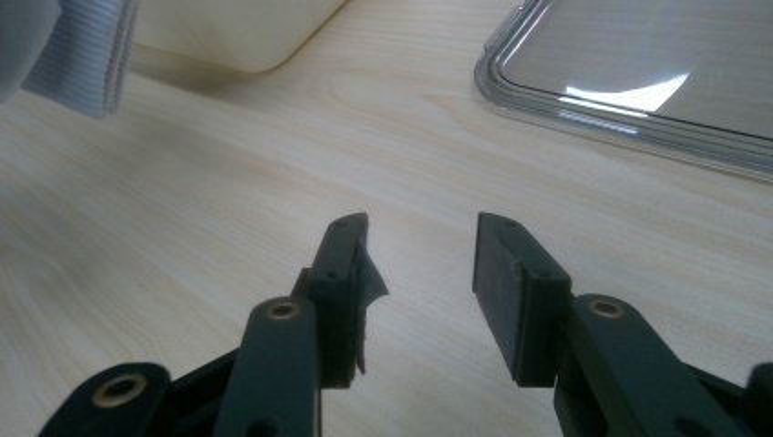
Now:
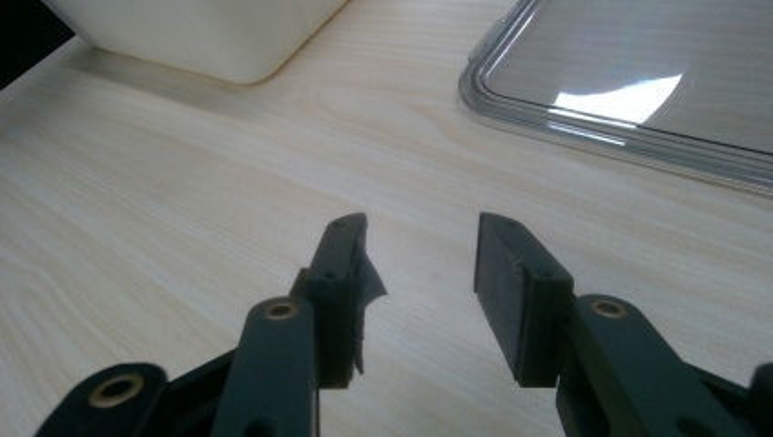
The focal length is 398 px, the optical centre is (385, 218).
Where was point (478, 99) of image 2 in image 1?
[494, 88]
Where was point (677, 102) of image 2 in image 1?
[702, 93]
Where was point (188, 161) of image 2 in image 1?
[197, 150]
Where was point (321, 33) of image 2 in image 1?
[332, 21]
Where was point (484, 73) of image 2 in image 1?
[500, 62]
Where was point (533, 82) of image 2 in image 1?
[551, 72]
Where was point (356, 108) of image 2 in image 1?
[368, 97]
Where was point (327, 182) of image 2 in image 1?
[338, 173]
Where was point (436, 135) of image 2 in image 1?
[451, 125]
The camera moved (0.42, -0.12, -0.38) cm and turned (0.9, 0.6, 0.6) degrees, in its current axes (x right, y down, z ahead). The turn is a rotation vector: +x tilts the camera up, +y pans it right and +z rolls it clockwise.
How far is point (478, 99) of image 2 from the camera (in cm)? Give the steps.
Same point in image 1: (494, 88)
Lens distortion: small
Without the rotation = (494, 88) rotated by (-0.9, -0.6, -0.6) degrees = (488, 94)
Shift in x = 488 - 478 = 10 px
Pixels from centre = 488 - 385 = 103 px
Depth = (focal length * move right - pixels from centre * move ahead) / shift = (398 * 0.42 - 103 * (-0.38)) / 10 = (167.16 - (-39.14)) / 10 = 206.3 / 10 = 20.6 cm
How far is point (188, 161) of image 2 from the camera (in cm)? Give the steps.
Same point in image 1: (197, 150)
Lens distortion: small
Without the rotation = (197, 150) rotated by (-0.9, -0.6, -0.6) degrees = (192, 158)
Shift in x = 192 - 188 = 4 px, too small to triangulate
Depth by eye ~ 24.9 cm
